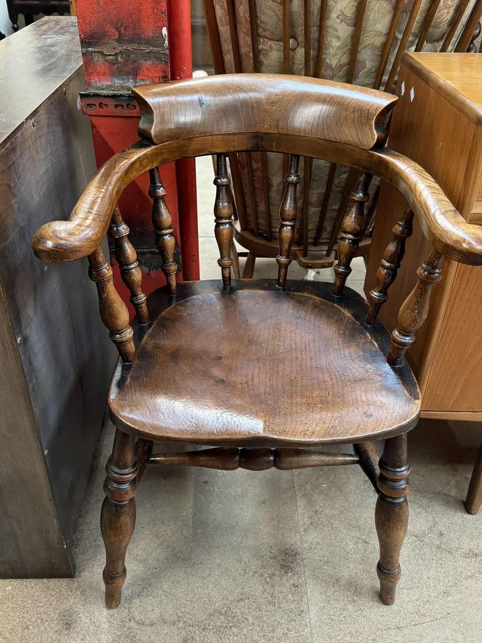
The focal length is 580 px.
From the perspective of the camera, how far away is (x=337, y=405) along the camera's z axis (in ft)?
2.97

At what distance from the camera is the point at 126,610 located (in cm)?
112

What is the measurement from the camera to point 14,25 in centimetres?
492

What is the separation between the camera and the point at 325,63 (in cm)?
143

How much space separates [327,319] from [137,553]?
646 millimetres

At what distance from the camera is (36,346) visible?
3.25 feet

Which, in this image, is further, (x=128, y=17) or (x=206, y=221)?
(x=206, y=221)

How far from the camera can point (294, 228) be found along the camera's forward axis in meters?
1.17

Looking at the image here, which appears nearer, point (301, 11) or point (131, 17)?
point (131, 17)

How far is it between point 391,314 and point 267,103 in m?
0.59

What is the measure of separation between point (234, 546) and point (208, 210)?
1806mm

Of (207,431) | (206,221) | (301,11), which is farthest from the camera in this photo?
(206,221)

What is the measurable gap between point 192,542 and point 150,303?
54 cm

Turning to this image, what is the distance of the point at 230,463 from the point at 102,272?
1.35 feet

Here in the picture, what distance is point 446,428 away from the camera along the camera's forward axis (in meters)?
1.59

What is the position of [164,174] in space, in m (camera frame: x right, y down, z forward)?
(-0.17, -0.32, 1.27)

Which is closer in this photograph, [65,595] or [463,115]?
[463,115]

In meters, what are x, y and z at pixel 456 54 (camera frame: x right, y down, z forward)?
(0.46, -0.57, 1.23)

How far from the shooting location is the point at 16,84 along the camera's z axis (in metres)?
1.11

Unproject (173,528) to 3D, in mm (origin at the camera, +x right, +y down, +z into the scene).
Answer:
(-151, 465, 1287)

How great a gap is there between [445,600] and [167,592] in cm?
56

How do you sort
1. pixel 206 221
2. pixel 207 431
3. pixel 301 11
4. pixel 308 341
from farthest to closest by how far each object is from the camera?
pixel 206 221, pixel 301 11, pixel 308 341, pixel 207 431

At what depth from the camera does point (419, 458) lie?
1.49 metres
